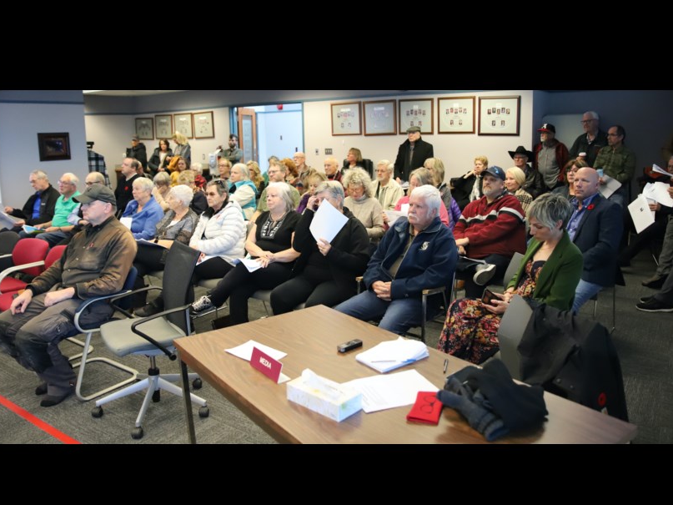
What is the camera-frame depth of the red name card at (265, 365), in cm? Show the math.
Edges: (251, 355), (281, 374)
Actual size across the line of sight ~ 13.4 cm
Size in pixels = sqrt((281 - 251)**2 + (374 - 355)**2) = 36 px
Focal length ~ 570 px
Distance = focal length * actual size / size in pixels = 570 * 13.4 / 36 = 212.2 cm
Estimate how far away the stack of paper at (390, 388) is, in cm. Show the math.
Edges: (342, 384), (438, 389)
Actual size across the line of sight ~ 33.2 cm
Size in pixels = sqrt((438 - 342)**2 + (389 - 384)**2) = 96 px
Distance = focal length * actual size / size in pixels = 570 * 33.2 / 96 = 197.1 cm
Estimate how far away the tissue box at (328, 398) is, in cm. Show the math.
Edges: (290, 380), (359, 412)
Actual size across the line of sight ~ 24.5 cm
Size in pixels = sqrt((359 - 290)**2 + (412 - 380)**2) = 76 px
Distance = focal length * actual size / size in pixels = 570 * 24.5 / 76 = 183.8 cm
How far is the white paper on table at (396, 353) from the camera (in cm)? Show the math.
Edges: (364, 365), (423, 342)
Actual size across the line of sight ~ 24.6 cm
Size in pixels = sqrt((423 - 364)**2 + (365 - 342)**2) = 63 px
Distance = focal length * actual size / size in pixels = 570 * 24.6 / 63 = 222.6 cm
